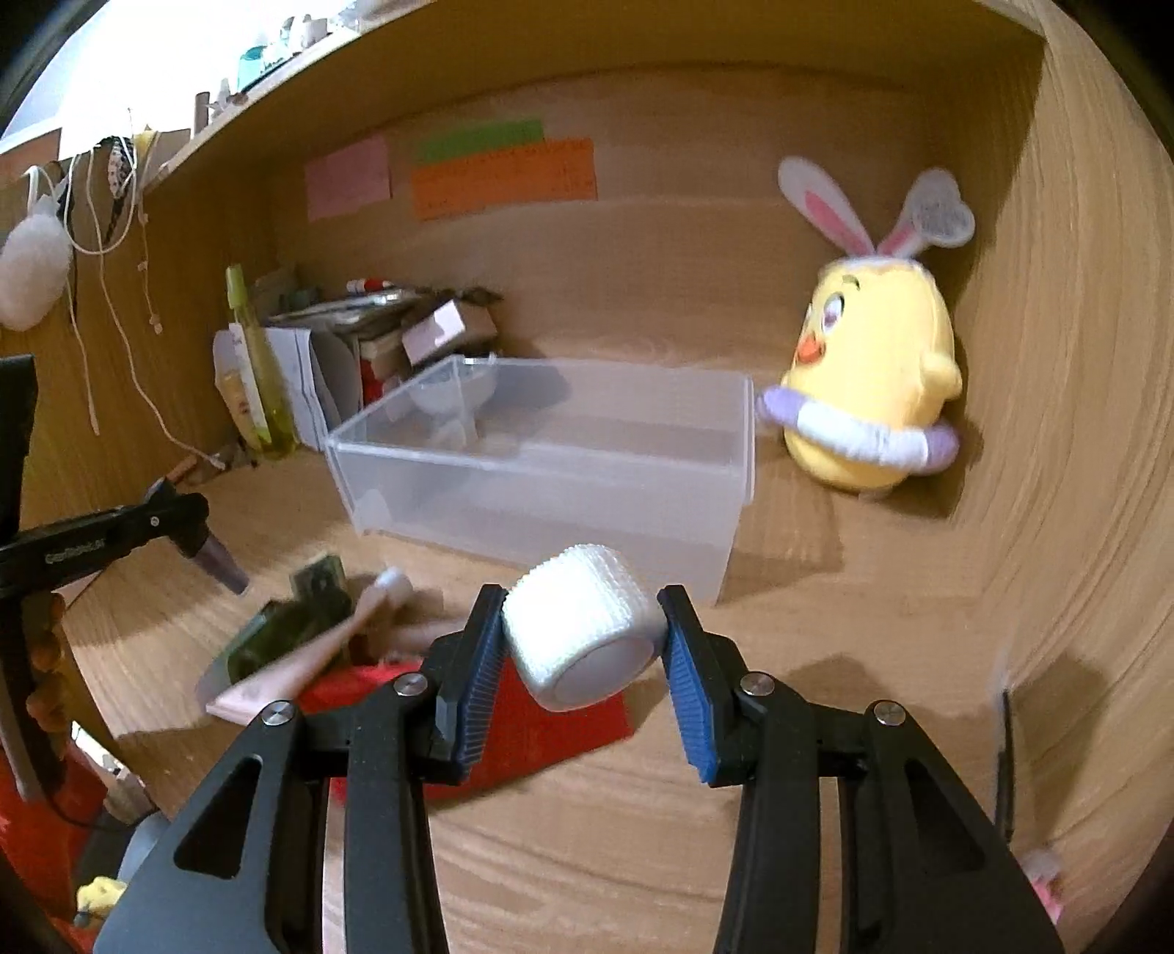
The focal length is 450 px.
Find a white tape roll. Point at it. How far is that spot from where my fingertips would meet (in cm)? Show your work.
Where the fingertips would meet: at (582, 612), depth: about 12.9 cm
White tape roll: at (585, 630), depth: about 9.2 cm
Ahead = object depth - fingertip depth = 9.2 - 12.9 = -3.7 cm
Right of the fingertips: about 0.0 cm
Down from the fingertips: about -0.6 cm
Total distance = sqrt(ahead^2 + right^2 + down^2) = sqrt((-3.7)^2 + 0.0^2 + (-0.6)^2) = 3.7 cm
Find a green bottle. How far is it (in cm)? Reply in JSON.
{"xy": [271, 415], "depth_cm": 40.3}
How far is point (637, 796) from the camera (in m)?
0.150
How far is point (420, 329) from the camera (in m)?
0.411
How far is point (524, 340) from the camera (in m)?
0.466
